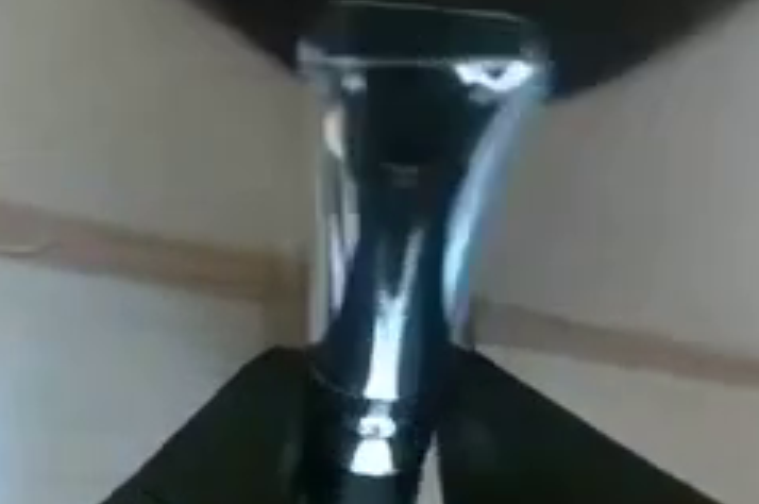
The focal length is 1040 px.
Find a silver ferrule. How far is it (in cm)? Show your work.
Position in the image: (425, 74)
Edge pixels: (424, 7), (424, 451)
Apparent size = 451 - 7 = 444 px
Real size ≈ 4.0 cm
Depth = focal length · real size / apparent size = 1040 · 4.0 / 444 = 9.4 cm
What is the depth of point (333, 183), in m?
0.091
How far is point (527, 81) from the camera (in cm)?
8.9
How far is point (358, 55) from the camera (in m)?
0.087
